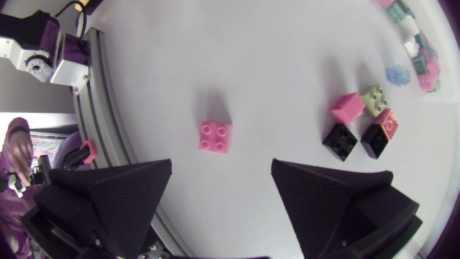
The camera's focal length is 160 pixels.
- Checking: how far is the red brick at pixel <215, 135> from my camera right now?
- 170 mm from the camera.
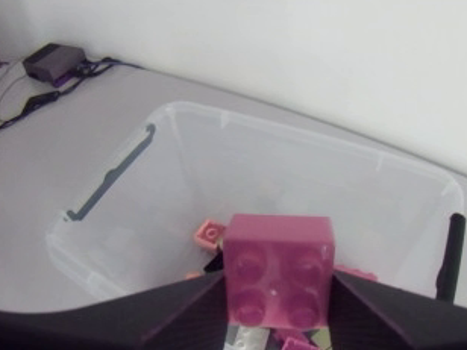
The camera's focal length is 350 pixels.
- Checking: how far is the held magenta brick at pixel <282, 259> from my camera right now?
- 94 mm from the camera.
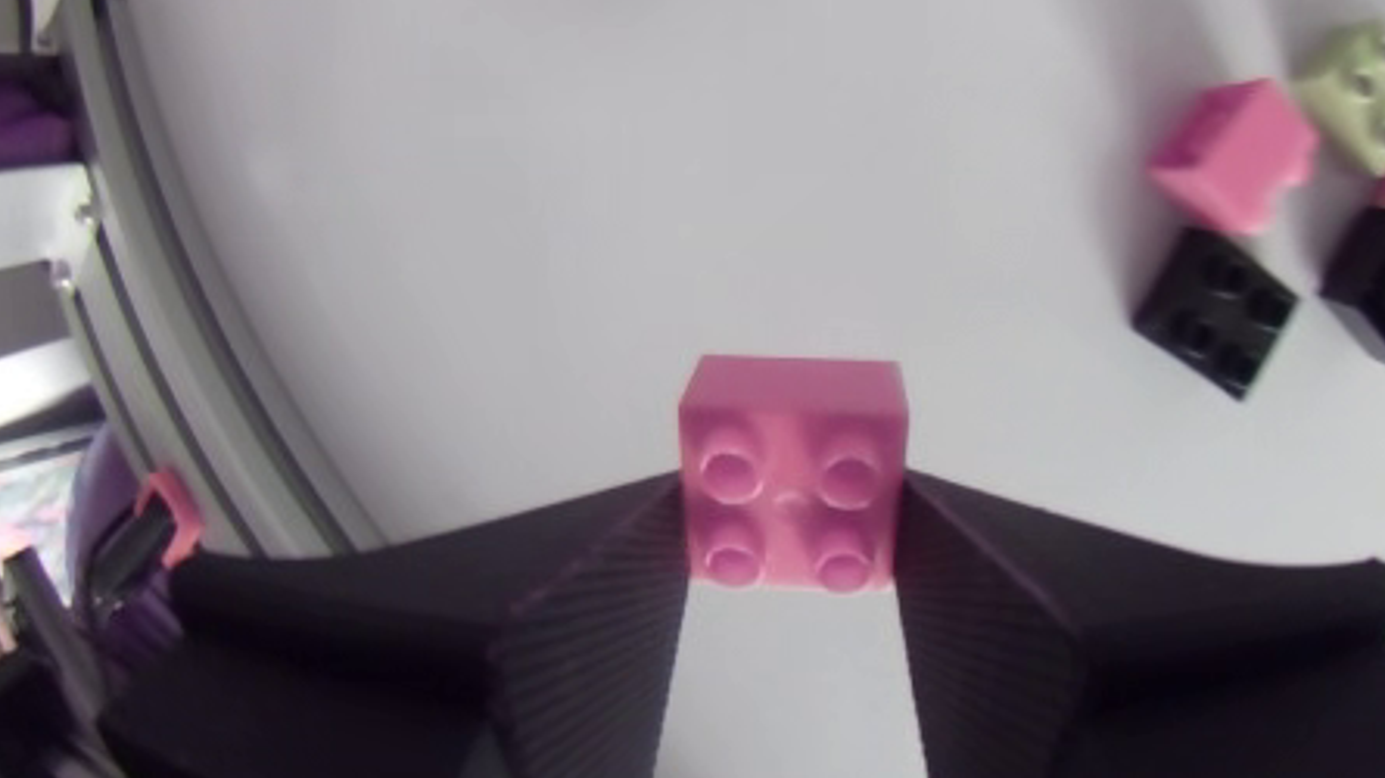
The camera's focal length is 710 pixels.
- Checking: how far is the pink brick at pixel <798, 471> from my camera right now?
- 94 mm from the camera.
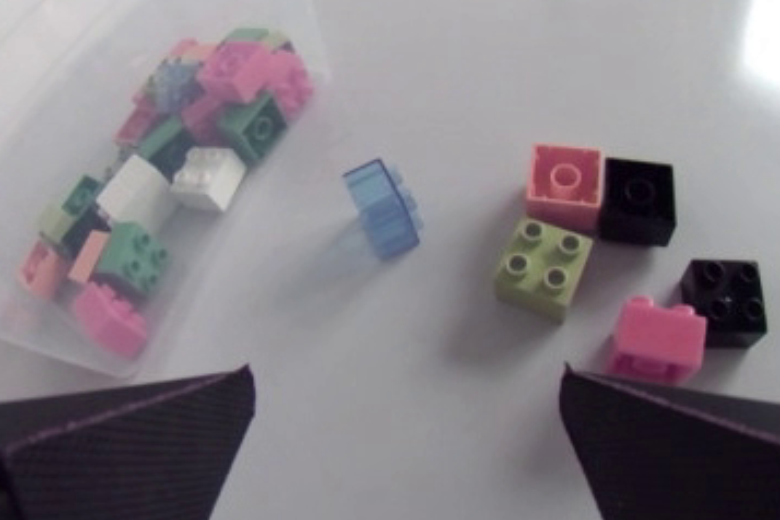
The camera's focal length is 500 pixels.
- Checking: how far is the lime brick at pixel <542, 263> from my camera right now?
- 190 mm from the camera.
